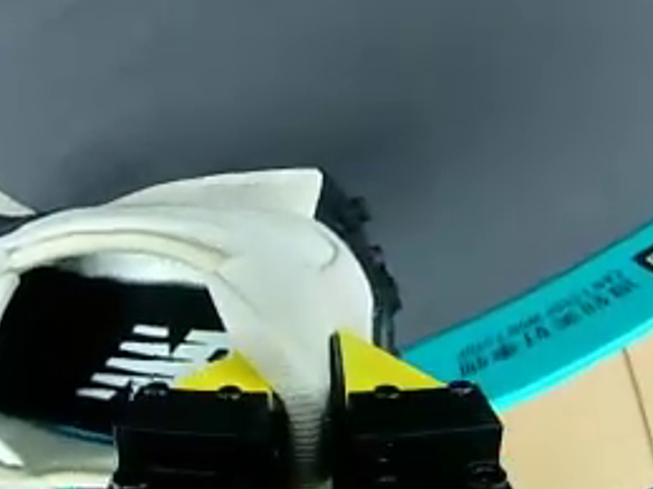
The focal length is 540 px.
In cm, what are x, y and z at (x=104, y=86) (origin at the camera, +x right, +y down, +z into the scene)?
(-20.1, -13.6, 43.6)

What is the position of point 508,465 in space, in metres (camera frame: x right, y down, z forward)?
(0.170, 0.218, 0.460)

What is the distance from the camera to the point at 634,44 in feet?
1.209

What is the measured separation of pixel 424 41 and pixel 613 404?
1.220ft

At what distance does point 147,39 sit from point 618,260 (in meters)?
0.435

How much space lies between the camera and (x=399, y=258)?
0.433 metres

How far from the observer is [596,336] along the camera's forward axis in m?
0.303

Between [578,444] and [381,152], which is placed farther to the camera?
[578,444]

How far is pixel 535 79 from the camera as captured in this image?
1.270 ft

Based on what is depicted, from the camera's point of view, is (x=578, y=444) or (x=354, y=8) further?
(x=578, y=444)

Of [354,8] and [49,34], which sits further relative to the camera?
[49,34]

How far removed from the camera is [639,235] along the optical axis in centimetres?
38.7

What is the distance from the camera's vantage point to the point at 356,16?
1.295ft

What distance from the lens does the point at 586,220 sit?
15.98 inches

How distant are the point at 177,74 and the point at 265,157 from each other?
0.106m

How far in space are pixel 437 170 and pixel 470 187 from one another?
0.030 meters

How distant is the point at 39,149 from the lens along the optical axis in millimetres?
459

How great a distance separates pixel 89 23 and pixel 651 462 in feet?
2.298

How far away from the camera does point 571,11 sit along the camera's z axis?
0.371 metres

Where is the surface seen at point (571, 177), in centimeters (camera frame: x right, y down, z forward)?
(19.9, -4.7, 40.0)

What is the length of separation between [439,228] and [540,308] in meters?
0.105
